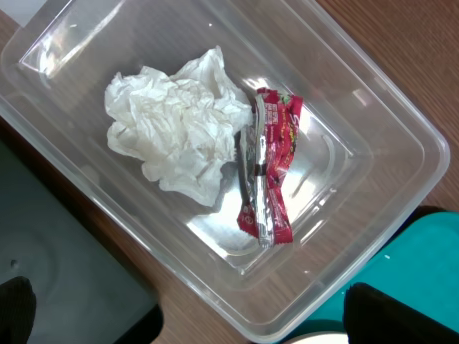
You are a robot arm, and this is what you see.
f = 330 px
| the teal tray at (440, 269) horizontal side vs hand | Right |
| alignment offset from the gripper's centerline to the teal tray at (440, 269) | Right 9.9 inches, down 5.9 inches |
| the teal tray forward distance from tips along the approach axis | 7.2 inches |
